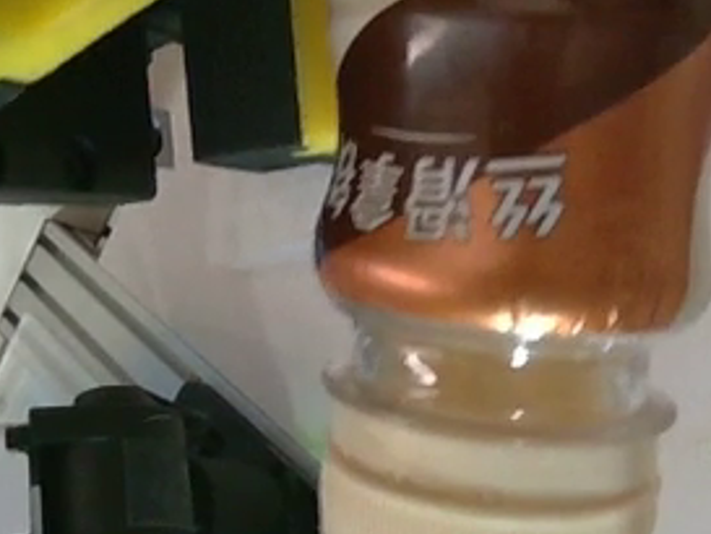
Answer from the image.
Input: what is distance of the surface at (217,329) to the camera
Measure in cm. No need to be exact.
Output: 58 centimetres or so.
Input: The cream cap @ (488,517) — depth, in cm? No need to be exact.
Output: The depth is 7 centimetres.
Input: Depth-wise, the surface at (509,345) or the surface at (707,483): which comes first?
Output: I'd say the surface at (509,345).
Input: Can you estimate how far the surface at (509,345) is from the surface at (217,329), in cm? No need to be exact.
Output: The distance is about 51 centimetres.
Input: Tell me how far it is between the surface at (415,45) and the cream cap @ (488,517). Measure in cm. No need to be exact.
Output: About 3 centimetres.
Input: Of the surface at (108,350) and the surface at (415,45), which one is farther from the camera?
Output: The surface at (108,350), by depth.
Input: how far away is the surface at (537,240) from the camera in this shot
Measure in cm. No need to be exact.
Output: 7 centimetres from the camera.
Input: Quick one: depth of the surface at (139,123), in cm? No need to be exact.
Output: The surface at (139,123) sits about 13 centimetres away.
